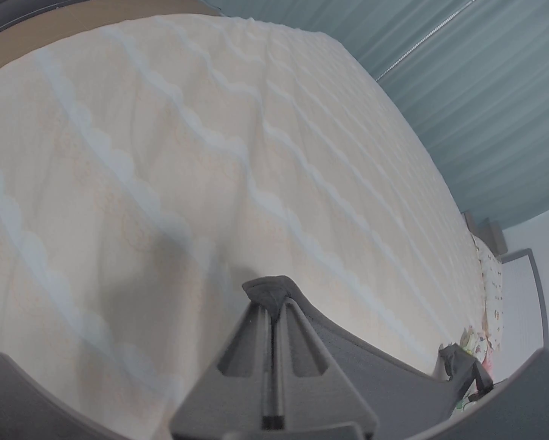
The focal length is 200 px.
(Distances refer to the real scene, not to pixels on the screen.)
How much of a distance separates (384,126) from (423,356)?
54.2 cm

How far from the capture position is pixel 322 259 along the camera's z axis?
176mm

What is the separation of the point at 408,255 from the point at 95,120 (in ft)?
1.358

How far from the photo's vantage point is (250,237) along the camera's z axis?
0.144 meters

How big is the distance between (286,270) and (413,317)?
0.239 metres

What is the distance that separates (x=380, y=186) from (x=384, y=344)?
0.231 m

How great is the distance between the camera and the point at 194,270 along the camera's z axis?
114 mm

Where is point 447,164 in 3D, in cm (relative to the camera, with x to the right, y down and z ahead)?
(125.5, -37.1, 110.8)

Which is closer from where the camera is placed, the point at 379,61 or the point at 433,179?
the point at 433,179

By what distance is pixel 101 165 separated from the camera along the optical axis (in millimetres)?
97

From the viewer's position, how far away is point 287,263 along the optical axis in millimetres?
155

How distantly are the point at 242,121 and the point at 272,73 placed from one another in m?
0.137

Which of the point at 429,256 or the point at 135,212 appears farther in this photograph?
the point at 429,256

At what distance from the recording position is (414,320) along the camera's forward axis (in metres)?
0.243

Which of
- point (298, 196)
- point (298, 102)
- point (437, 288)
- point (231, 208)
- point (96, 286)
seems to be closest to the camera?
point (96, 286)

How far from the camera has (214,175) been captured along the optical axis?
14.1cm

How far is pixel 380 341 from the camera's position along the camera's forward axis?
0.613 feet

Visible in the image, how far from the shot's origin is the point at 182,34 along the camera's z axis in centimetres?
16.3

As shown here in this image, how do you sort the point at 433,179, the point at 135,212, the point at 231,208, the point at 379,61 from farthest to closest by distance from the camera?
the point at 379,61 → the point at 433,179 → the point at 231,208 → the point at 135,212

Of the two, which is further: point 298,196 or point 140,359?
point 298,196

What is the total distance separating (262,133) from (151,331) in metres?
0.186

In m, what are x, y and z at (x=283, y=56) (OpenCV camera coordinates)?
(0.017, -0.293, 0.285)

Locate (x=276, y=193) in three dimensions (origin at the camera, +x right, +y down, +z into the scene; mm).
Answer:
(2, -23, 172)
